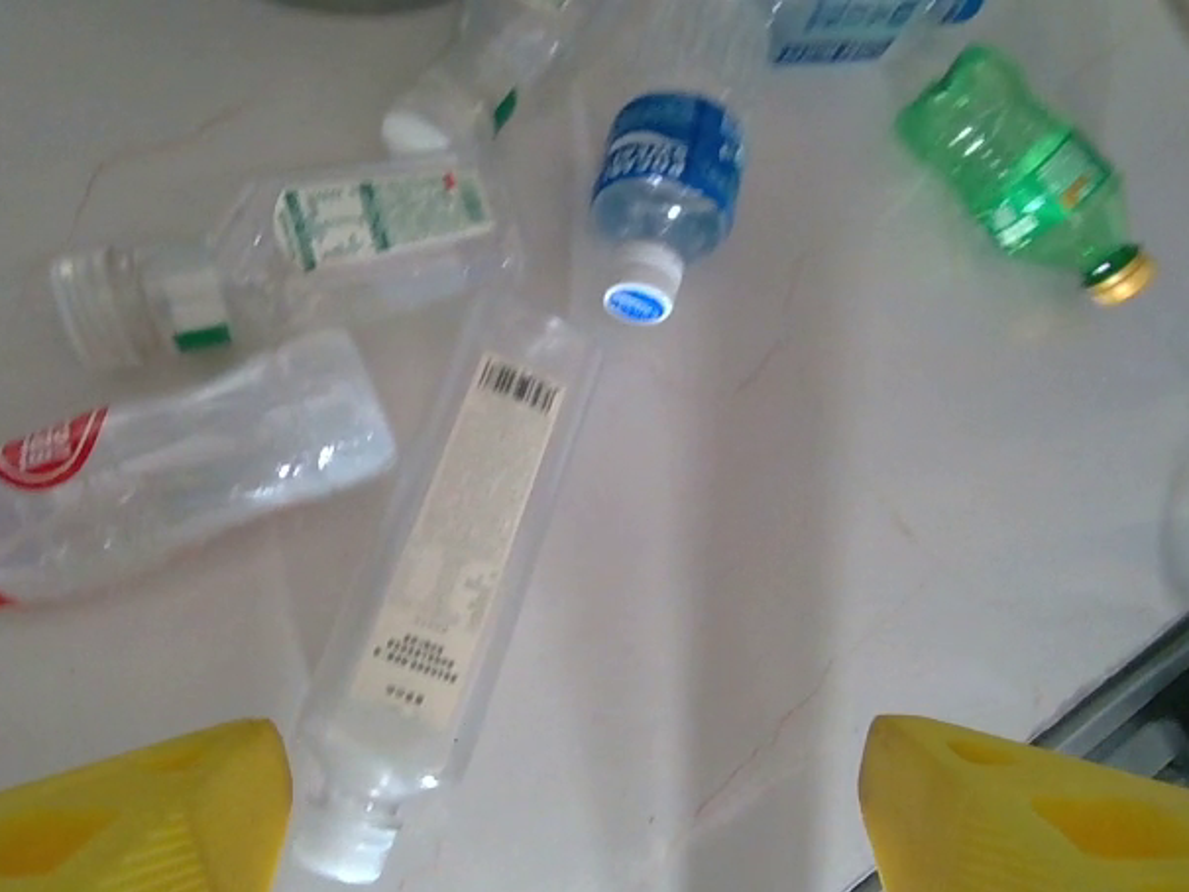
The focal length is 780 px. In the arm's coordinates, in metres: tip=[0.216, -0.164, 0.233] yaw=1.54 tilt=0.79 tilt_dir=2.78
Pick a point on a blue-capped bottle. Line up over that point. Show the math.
Blue-capped bottle: pixel (667, 187)
Going straight down, the gripper lands at: (417, 722)
Error right in the picture ≈ 0.092 m
Error up in the picture ≈ 0.207 m
Picture right, in the arm's axes = (cos(yaw), sin(yaw)) = (cos(1.54), sin(1.54)) = (0.031, 1.000)
Picture up, in the arm's axes = (-sin(yaw), cos(yaw)) = (-1.000, 0.031)
Move = error right × picture right + error up × picture up = 0.092 × (0.031, 1.000) + 0.207 × (-1.000, 0.031) = (-0.204, 0.098) m
Target = tip + move = (0.216, -0.164) + (-0.204, 0.098) = (0.012, -0.066) m
Distance to move = √((-0.204)² + 0.098²) = 0.226 m
Lined up already (within 0.02 m)? 0.226 ≥ 0.02, so no
